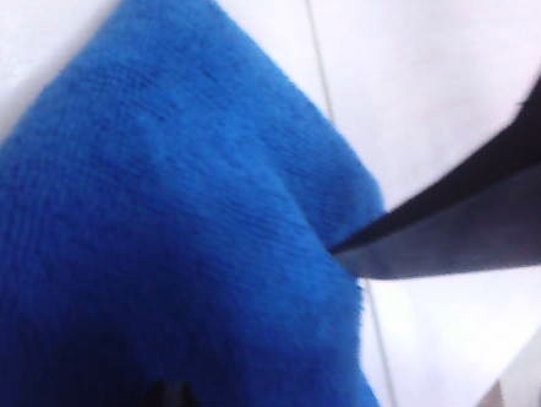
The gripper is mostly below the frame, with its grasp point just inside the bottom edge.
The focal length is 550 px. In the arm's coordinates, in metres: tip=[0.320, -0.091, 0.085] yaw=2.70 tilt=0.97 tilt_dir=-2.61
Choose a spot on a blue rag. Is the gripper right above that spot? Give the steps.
Blue rag: at (137, 242)
Going straight down, the gripper lands at: (118, 377)
Gap right in the image ≈ 0.004 m
Gap up in the image ≈ 0.026 m
Image right, in the arm's axes = (cos(yaw), sin(yaw)) = (cos(2.70), sin(2.70)) = (-0.904, 0.427)
Image up, in the arm's axes = (-sin(yaw), cos(yaw)) = (-0.427, -0.904)
Move = gap right · image right + gap up · image up = 0.004 · (-0.904, 0.427) + 0.026 · (-0.427, -0.904) = (-0.015, -0.022) m
Target = tip + move = (0.320, -0.091) + (-0.015, -0.022) = (0.305, -0.113) m
Distance to move = √((-0.015)² + (-0.022)²) = 0.027 m
Lined up (within 0.02 m)? 0.027 ≥ 0.02, so no
